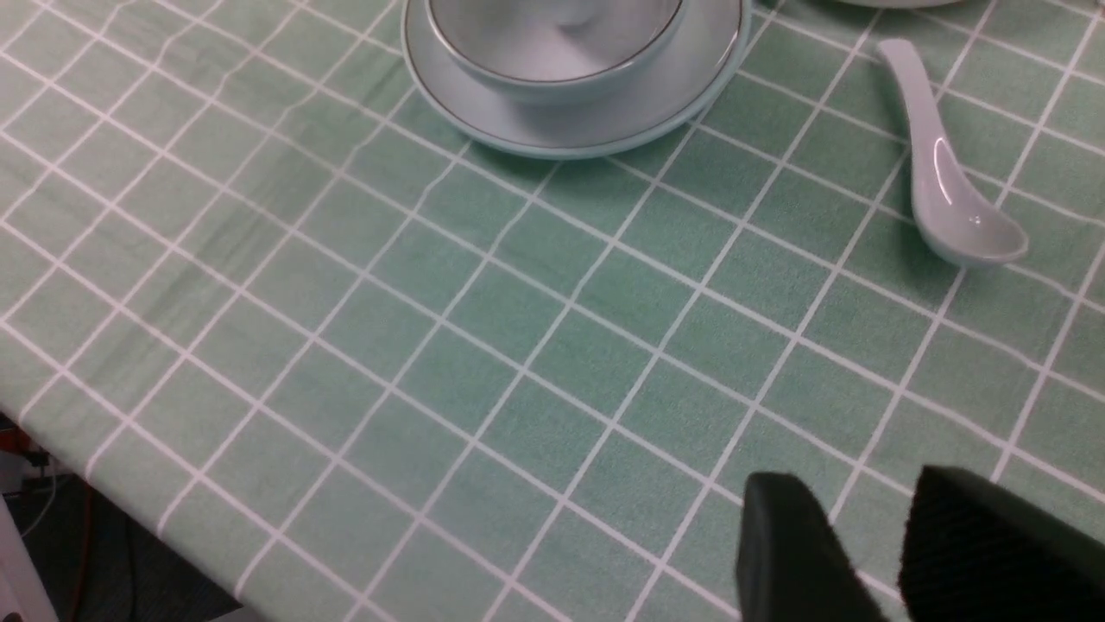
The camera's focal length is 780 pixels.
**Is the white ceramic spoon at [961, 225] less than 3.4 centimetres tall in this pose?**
yes

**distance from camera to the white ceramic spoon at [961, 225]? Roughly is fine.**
36 centimetres

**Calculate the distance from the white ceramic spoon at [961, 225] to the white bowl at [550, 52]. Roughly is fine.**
22 centimetres

